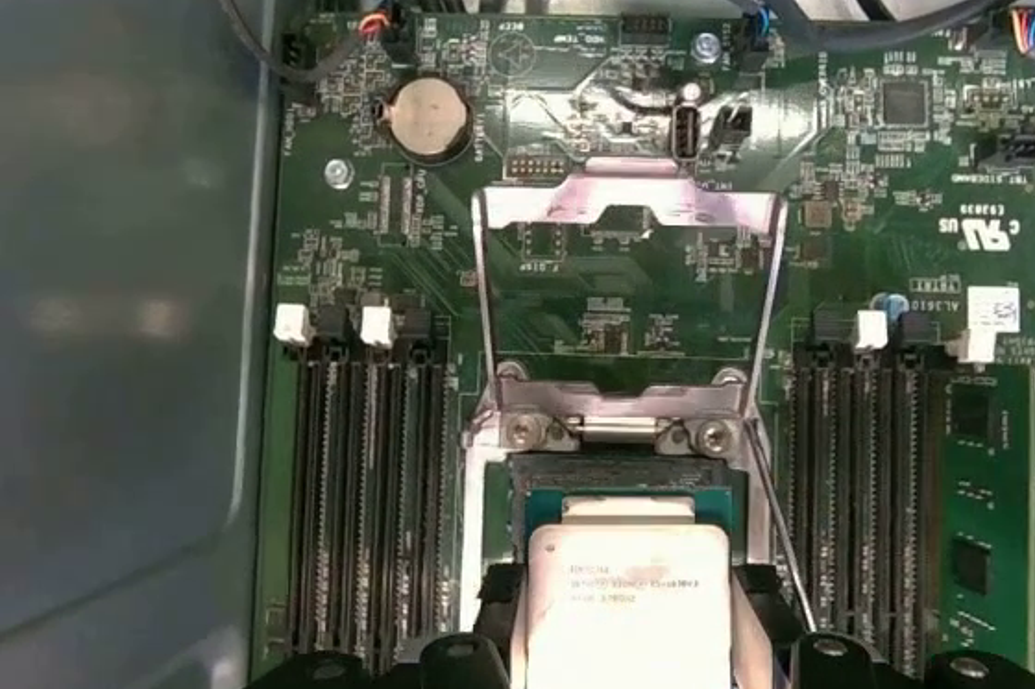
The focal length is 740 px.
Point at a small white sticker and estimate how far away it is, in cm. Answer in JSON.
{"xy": [995, 307], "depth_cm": 18.4}
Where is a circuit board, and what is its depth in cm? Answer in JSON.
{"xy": [980, 483], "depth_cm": 16.1}
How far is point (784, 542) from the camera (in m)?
0.18
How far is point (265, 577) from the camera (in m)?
0.18
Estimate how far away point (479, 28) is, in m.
0.19
